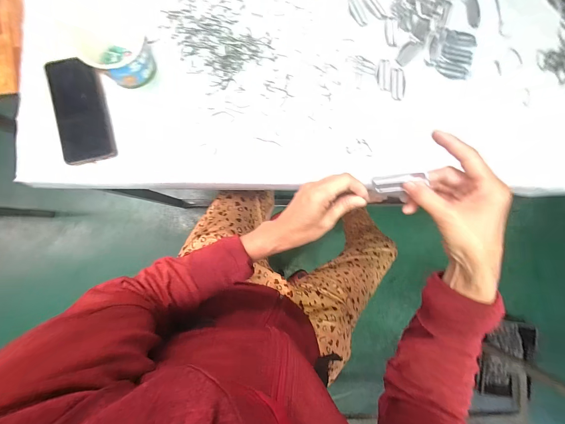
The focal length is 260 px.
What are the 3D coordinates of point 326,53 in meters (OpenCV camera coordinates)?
(0.076, -0.277, 0.452)

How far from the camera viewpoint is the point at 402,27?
0.468 metres

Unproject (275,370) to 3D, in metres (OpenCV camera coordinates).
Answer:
(-0.007, 0.161, 0.264)

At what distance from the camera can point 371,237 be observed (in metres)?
0.698

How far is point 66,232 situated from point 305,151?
4.079 feet

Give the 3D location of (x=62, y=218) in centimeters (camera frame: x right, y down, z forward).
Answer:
(-98.4, 2.8, 116.0)

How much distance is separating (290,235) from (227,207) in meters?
0.277

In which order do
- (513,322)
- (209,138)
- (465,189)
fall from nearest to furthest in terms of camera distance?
(465,189), (209,138), (513,322)

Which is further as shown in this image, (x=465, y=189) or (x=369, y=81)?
(x=369, y=81)

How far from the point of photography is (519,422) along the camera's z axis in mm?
960

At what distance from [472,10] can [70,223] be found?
1.526m

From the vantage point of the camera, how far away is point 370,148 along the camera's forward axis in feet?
1.485

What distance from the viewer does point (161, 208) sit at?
1.187m

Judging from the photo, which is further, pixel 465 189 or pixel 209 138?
pixel 209 138

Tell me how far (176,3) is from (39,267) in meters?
1.309

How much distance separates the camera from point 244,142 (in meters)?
0.438

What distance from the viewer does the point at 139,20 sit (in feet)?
1.419

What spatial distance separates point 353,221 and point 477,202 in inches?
23.58

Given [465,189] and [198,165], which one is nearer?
[465,189]

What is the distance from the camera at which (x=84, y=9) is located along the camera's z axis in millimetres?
424

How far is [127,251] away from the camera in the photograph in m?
1.190

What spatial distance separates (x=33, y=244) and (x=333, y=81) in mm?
1459

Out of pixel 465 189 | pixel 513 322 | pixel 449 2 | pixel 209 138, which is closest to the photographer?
pixel 465 189
